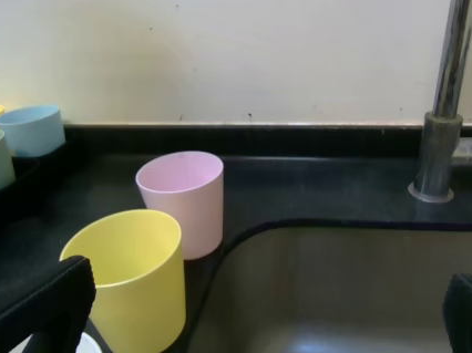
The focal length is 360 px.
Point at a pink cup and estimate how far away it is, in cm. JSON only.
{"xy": [180, 177], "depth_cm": 34.8}
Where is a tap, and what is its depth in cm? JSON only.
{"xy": [449, 152], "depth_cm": 38.0}
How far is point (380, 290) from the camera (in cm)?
40.5
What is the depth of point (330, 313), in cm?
42.3
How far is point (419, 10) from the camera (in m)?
0.429
